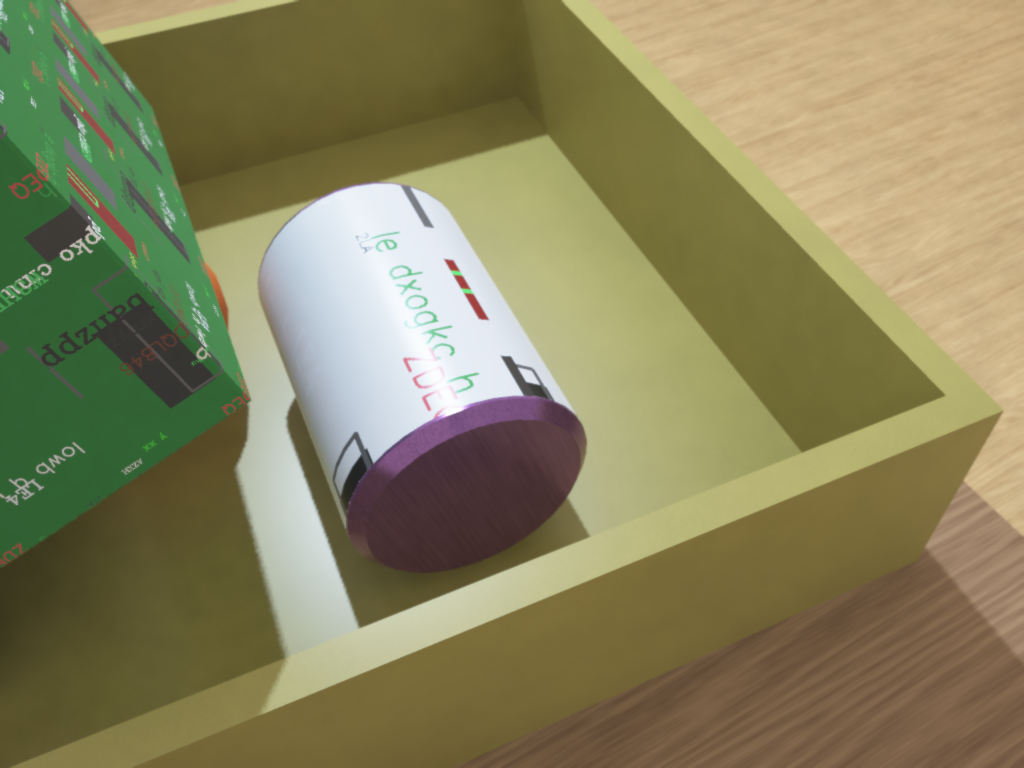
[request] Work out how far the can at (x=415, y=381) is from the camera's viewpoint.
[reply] 25.5 centimetres.
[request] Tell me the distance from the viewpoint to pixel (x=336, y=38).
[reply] 41.3 centimetres.
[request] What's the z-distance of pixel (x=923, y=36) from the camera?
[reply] 190.8 centimetres.
